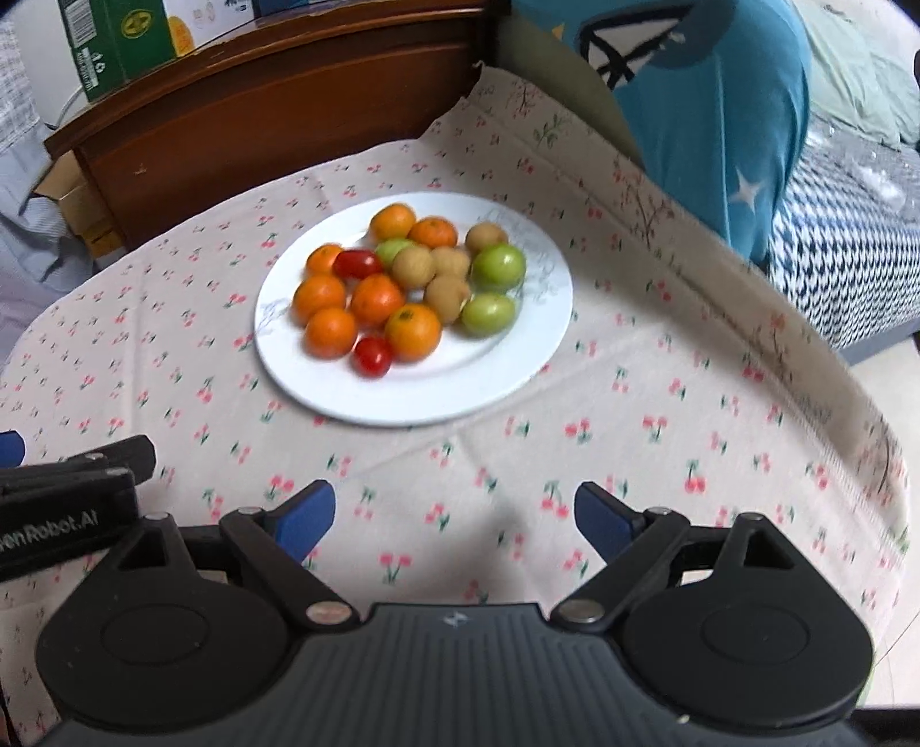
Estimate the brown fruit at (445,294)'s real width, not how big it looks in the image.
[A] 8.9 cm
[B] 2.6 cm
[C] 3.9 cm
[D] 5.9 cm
B
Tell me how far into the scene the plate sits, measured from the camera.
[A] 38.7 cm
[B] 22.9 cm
B
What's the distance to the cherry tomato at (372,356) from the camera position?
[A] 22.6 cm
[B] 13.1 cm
A
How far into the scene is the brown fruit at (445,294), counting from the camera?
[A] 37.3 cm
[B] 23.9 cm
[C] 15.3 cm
B
